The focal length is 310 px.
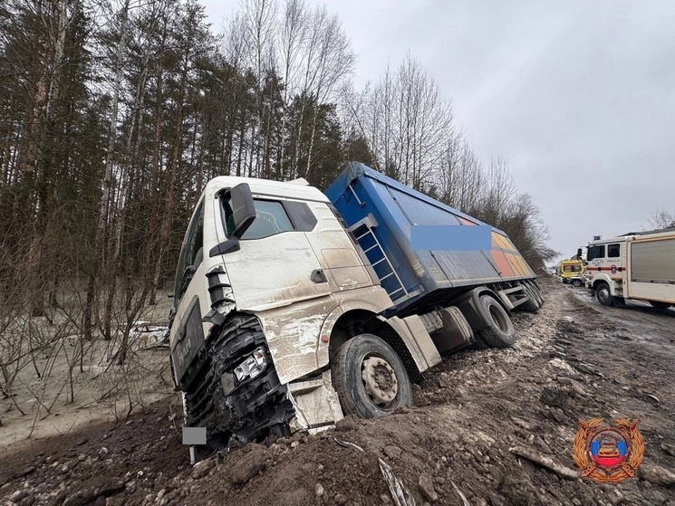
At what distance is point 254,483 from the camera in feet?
5.16

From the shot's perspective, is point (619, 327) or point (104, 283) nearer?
point (104, 283)

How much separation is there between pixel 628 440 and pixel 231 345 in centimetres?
302

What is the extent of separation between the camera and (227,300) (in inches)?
85.1

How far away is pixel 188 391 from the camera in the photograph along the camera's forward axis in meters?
2.78

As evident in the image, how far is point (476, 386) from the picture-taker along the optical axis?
11.8ft

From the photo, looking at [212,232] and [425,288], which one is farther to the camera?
[425,288]

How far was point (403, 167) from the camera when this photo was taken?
19.1 metres

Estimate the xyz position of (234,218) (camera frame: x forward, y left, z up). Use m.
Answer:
(2.27, 0.76, 0.25)

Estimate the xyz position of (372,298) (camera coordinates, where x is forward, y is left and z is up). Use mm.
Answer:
(3099, -354, -452)

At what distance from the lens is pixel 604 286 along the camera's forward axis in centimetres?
1247

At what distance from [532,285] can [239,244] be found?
1232 centimetres

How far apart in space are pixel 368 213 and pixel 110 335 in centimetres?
468

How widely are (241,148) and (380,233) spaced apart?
40.7 feet

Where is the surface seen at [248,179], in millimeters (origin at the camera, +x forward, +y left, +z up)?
(3138, 900, 746)

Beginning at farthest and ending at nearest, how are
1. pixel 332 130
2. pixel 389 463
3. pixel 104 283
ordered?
pixel 332 130 > pixel 104 283 > pixel 389 463

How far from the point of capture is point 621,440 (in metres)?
2.35

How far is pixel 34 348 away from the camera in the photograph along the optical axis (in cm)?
400

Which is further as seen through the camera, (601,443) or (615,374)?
(615,374)

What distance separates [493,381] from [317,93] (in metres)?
13.2

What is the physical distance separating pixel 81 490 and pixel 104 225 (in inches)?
231

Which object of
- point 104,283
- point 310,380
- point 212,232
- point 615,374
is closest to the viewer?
point 310,380

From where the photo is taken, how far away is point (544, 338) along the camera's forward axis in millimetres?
6096
